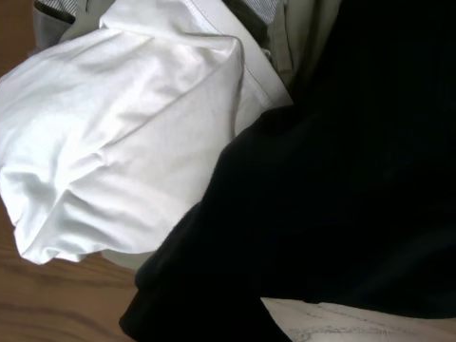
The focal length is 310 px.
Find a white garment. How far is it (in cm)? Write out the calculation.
Position in the image: (123, 107)
Edge pixels: (7, 210), (257, 44)
Apparent size = √((257 - 7)² + (210 - 44)²) = 300 px
True size ≈ 23.5 cm
Distance = focal length × true size / apparent size = 310 × 23.5 / 300 = 24.3 cm
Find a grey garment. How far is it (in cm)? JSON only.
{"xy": [84, 28], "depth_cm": 25.5}
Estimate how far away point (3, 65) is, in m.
0.414
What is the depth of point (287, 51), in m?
0.207
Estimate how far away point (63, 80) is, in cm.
23.7
